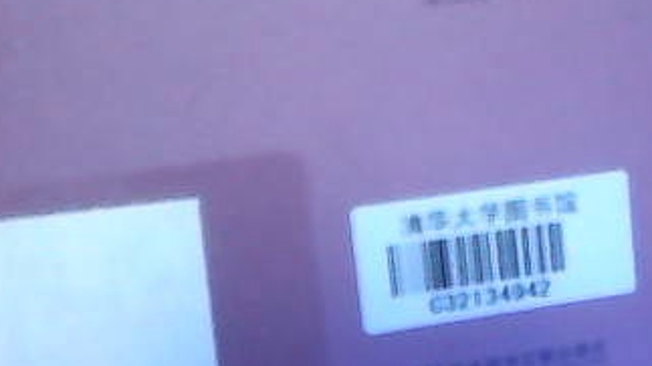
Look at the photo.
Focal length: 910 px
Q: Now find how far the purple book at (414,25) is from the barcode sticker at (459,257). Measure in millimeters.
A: 32 millimeters
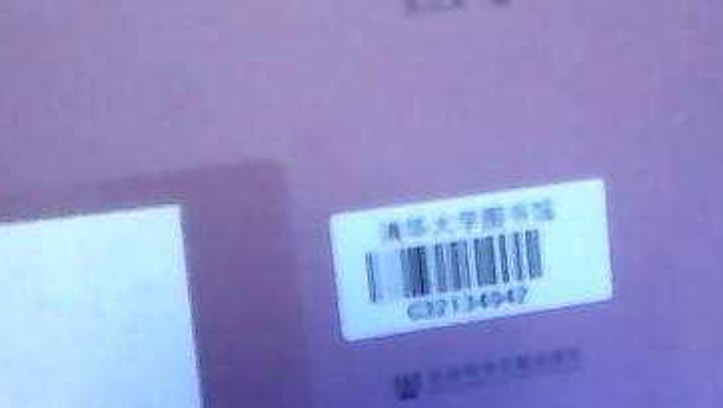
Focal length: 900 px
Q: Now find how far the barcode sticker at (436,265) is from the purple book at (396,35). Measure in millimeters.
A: 32 millimeters
